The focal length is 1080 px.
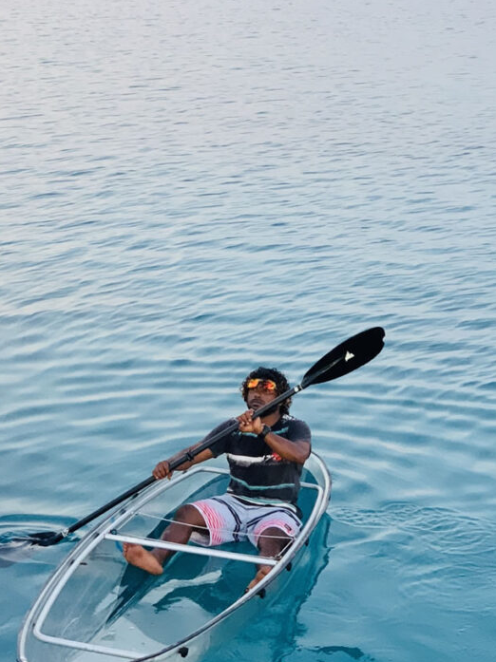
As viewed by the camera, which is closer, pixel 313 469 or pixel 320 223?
pixel 313 469

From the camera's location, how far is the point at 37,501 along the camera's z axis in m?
9.55

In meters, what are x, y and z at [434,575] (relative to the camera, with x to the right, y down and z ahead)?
(1.40, 1.83, 8.00)

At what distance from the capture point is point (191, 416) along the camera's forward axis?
1105cm

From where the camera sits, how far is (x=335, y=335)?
1307 cm

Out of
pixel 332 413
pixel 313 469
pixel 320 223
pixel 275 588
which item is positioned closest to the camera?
pixel 275 588

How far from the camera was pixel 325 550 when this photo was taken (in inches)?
331

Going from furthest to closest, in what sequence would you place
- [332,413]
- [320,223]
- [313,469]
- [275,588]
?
1. [320,223]
2. [332,413]
3. [313,469]
4. [275,588]

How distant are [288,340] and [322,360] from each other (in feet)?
13.1

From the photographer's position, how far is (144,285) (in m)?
15.3

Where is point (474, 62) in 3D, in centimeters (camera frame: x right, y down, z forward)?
(606, -718, 2906)

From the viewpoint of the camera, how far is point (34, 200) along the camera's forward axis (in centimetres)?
1947

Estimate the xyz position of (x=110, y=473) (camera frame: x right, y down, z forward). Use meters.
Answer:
(-1.27, 1.32, 9.98)

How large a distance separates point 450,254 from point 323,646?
9.36m

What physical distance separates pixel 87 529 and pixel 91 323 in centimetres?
529

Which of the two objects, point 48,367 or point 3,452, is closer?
point 3,452

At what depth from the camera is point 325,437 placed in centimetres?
1048

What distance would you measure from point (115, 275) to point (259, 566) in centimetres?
850

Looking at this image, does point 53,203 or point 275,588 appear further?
point 53,203

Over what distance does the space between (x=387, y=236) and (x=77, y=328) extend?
546cm

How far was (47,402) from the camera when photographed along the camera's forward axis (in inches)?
457

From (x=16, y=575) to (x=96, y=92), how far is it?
20.6m

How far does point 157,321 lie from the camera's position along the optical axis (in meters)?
13.8
